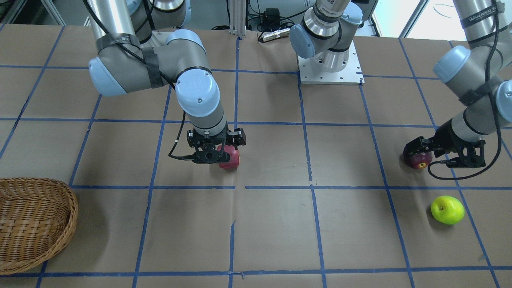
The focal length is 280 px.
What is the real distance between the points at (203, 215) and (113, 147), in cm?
37.9
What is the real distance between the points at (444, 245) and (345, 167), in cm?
34.8
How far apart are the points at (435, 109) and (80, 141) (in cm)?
125.5
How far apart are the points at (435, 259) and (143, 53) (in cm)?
90.2
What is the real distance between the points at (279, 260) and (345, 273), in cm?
17.7
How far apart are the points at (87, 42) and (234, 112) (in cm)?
70.4
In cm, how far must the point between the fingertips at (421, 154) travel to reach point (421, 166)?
8.2
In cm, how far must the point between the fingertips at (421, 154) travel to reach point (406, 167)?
9.8
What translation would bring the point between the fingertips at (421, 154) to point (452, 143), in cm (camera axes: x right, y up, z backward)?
-1.2, 3.2, 15.0
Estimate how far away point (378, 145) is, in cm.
95.1
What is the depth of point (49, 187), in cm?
77.3
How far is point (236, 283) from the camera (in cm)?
72.1
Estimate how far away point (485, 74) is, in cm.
56.5
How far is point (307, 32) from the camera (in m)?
0.874
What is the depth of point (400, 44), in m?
1.216
